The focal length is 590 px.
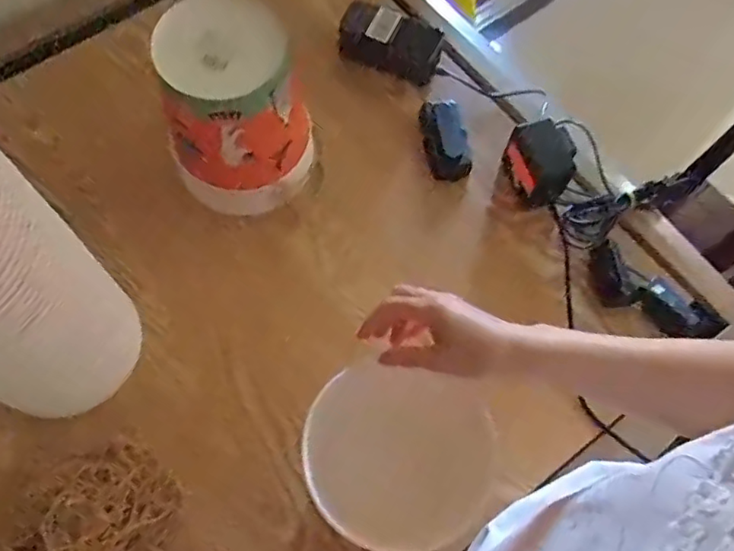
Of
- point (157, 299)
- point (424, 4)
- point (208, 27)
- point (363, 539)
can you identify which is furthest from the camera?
point (424, 4)

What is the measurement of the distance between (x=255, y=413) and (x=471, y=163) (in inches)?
15.73

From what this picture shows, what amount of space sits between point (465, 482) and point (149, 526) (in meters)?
0.325

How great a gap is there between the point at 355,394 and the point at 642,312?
34.1 centimetres

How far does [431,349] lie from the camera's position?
479mm

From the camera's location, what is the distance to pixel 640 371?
1.462ft

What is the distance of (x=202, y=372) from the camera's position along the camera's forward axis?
63.0cm

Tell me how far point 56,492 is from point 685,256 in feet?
2.522

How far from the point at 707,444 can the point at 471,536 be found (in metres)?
0.332

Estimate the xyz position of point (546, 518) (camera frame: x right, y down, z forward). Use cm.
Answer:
(14.2, 19.2, 44.9)

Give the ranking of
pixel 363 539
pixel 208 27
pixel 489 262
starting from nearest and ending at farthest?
1. pixel 363 539
2. pixel 208 27
3. pixel 489 262

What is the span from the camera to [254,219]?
27.59 inches

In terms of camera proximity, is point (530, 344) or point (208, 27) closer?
point (530, 344)

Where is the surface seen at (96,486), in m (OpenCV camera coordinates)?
(-0.264, 0.206, 0.549)

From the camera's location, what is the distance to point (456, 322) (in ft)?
1.551

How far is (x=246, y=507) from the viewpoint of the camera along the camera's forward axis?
57.6 cm

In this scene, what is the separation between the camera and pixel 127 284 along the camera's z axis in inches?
26.49

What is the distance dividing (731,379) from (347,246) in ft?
1.388

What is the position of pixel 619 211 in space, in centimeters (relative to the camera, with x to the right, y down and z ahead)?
(30.3, -7.5, 72.2)

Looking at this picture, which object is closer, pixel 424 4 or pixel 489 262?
pixel 489 262

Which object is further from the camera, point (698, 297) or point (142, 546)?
point (698, 297)

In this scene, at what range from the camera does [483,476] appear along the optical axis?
608 millimetres

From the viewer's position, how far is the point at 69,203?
0.716m
